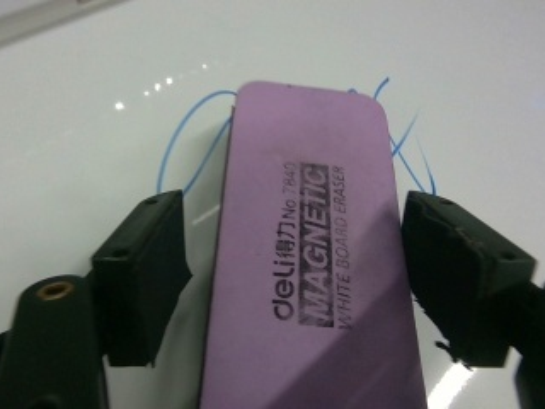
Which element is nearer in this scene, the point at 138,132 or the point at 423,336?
the point at 423,336

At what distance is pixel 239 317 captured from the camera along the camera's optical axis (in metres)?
0.08

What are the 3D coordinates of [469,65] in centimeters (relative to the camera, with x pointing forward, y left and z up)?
(19.2, -10.1, 7.1)

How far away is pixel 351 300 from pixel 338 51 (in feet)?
0.45

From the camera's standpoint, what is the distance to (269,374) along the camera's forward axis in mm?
74

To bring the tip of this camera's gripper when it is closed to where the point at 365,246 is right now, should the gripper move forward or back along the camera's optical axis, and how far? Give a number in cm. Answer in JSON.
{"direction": "back", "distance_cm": 2.2}

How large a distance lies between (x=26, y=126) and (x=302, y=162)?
0.358 ft

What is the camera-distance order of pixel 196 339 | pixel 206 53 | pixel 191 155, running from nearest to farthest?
1. pixel 196 339
2. pixel 191 155
3. pixel 206 53

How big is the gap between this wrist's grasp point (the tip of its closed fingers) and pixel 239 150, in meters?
0.03

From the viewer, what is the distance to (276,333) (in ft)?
0.26

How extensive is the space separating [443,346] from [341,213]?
0.06 metres

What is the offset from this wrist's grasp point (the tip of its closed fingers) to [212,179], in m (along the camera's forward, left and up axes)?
(0.024, 0.028, 0.017)

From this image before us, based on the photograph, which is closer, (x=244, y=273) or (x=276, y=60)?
(x=244, y=273)

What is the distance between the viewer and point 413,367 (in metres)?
0.08

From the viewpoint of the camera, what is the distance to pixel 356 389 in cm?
7.5

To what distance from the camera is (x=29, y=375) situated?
45 millimetres

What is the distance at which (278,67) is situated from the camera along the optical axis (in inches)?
6.73

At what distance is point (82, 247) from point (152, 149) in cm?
4.5

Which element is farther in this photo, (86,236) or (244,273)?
(86,236)

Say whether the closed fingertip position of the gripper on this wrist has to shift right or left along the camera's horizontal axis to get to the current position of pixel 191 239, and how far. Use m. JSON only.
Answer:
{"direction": "left", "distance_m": 0.033}

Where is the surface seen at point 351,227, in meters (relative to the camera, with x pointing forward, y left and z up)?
(0.093, -0.020, -0.006)

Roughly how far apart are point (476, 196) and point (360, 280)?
0.304 ft

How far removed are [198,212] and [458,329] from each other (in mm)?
87

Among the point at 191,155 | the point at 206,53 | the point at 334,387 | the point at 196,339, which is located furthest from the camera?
the point at 206,53

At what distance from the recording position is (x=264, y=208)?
92 millimetres

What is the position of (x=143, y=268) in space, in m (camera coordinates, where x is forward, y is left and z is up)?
(0.069, 0.024, -0.012)

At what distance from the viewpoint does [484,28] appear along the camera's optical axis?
210 millimetres
